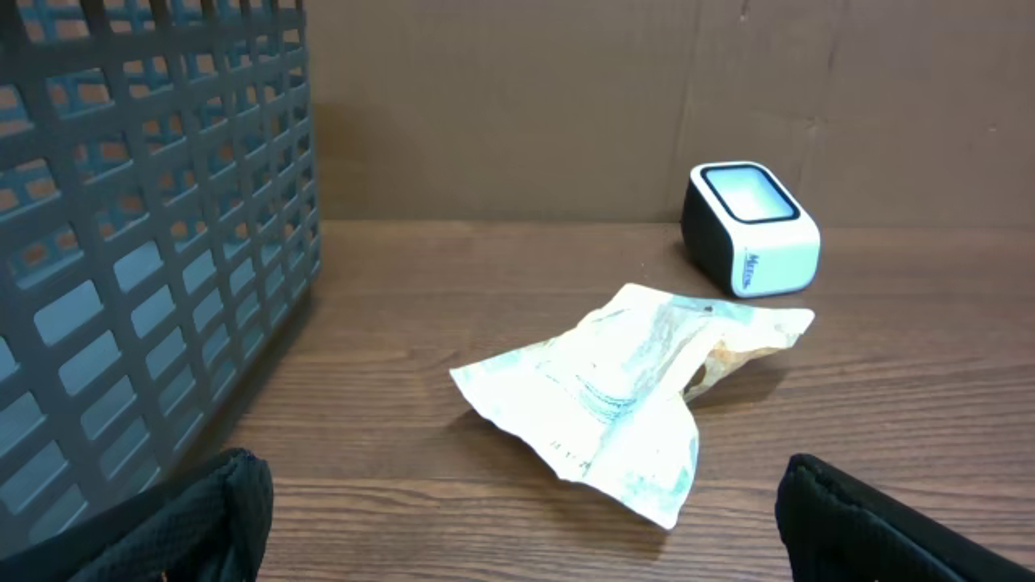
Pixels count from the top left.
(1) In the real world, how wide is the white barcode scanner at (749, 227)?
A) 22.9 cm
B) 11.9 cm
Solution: B)
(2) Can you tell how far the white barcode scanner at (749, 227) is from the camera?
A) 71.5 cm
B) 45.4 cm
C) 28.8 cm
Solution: B)
